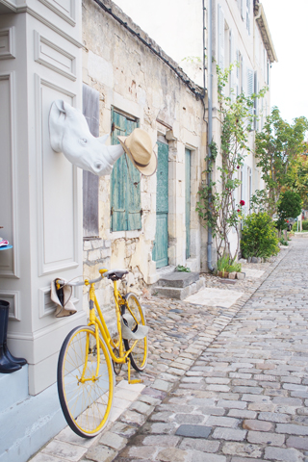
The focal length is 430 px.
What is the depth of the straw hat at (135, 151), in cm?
276.4
